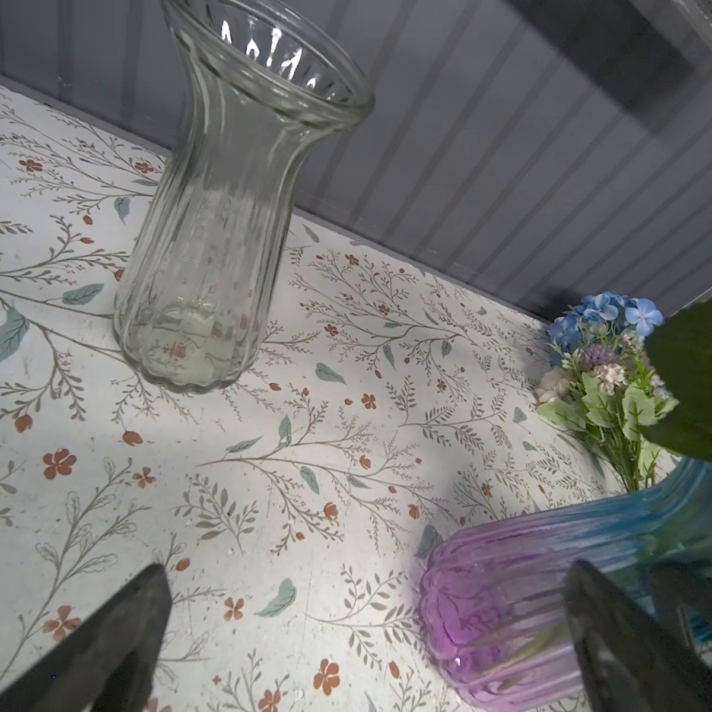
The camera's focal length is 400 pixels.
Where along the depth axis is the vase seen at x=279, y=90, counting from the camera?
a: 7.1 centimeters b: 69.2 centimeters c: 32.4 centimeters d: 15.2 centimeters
d: 15.2 centimeters
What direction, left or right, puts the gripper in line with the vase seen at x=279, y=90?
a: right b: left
b: left
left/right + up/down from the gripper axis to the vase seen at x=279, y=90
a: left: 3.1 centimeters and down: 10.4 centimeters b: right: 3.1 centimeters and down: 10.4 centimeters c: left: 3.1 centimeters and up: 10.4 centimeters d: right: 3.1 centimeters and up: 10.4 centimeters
c: left: 3.1 centimeters and up: 10.4 centimeters
